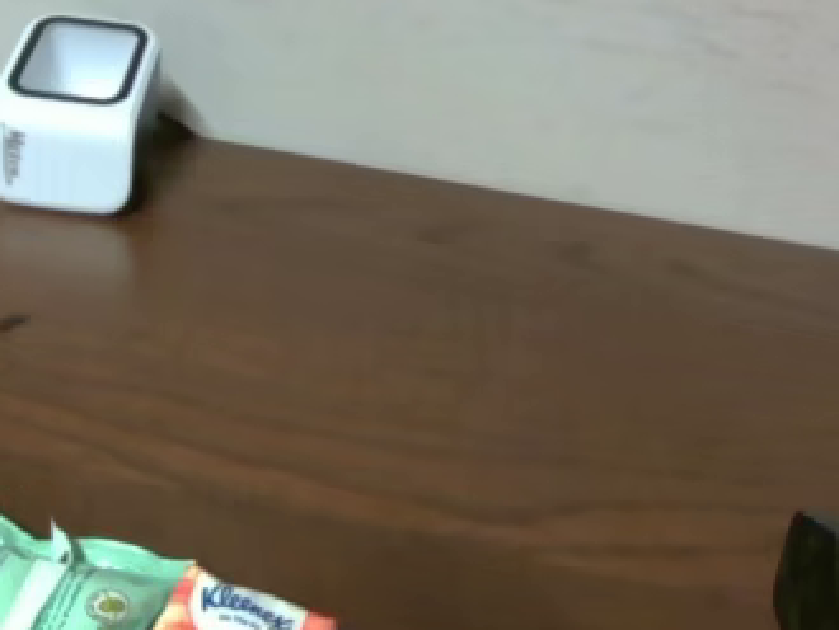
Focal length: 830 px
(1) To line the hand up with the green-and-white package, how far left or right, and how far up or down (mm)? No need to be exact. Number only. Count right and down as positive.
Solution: -83, +107
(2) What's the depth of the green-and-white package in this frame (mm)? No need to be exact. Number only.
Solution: 234
